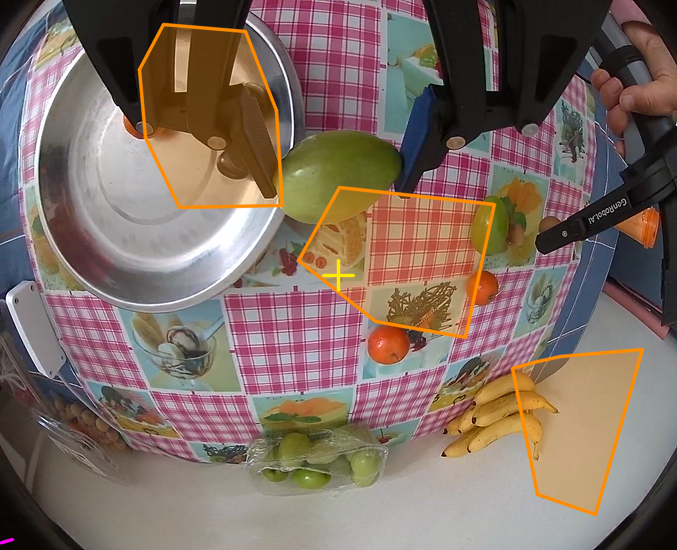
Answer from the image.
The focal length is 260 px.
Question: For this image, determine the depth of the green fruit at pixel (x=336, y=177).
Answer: Approximately 9.4 centimetres.

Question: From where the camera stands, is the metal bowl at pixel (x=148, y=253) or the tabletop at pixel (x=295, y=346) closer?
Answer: The metal bowl.

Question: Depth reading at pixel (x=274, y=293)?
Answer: Approximately 21.0 centimetres.

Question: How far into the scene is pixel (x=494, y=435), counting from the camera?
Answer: Approximately 30.0 centimetres.

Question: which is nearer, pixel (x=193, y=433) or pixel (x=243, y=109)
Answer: Pixel (x=243, y=109).

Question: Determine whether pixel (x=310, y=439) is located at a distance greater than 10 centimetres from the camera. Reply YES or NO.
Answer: YES.

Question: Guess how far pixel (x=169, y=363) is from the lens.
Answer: Approximately 21.0 centimetres.

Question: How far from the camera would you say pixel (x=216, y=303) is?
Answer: Approximately 20.1 centimetres.

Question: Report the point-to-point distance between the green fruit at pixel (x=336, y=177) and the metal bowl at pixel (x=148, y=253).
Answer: Approximately 17.3 centimetres.

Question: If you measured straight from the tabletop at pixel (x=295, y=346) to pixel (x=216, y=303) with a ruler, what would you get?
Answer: Approximately 8.5 centimetres.

